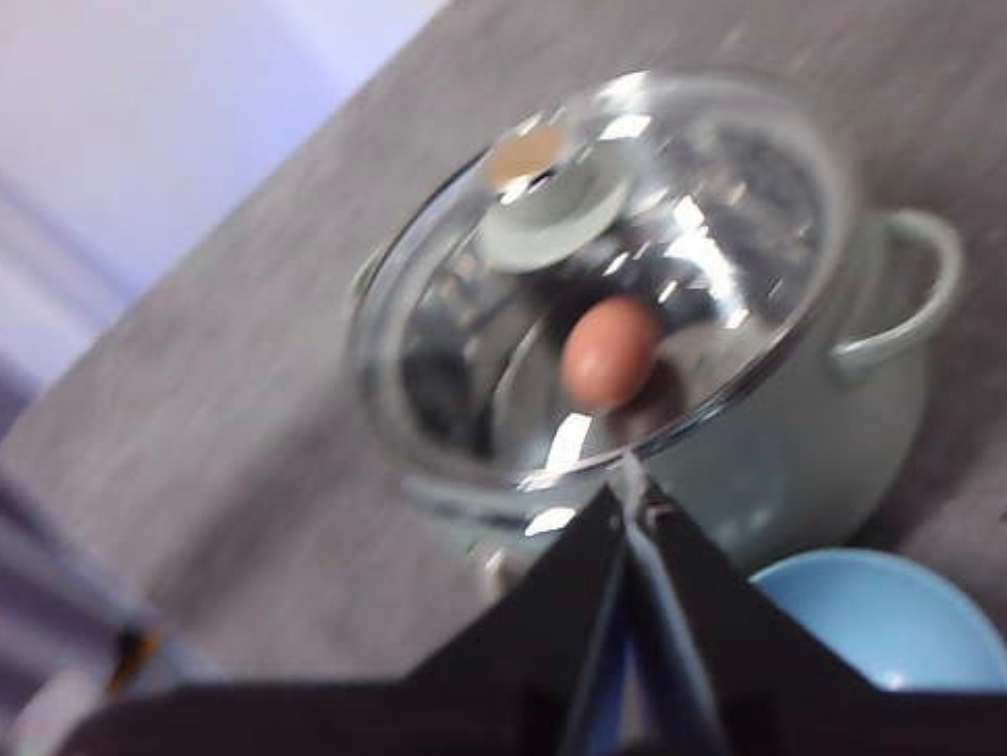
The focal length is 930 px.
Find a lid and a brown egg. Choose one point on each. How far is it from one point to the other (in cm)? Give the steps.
Lid: pixel (688, 196), depth ≈ 47.2 cm
Brown egg: pixel (609, 347), depth ≈ 43.3 cm
Difference in the image plane ≈ 8.5 cm
Depth difference = 47.2 - 43.3 = 3.9 cm
Distance = sqrt(difference in the image plane^2 + depth difference^2) = sqrt(8.5^2 + 3.9^2) = 9.4 cm
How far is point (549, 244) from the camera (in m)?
0.37
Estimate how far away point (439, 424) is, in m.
0.41
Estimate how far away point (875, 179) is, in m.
0.57
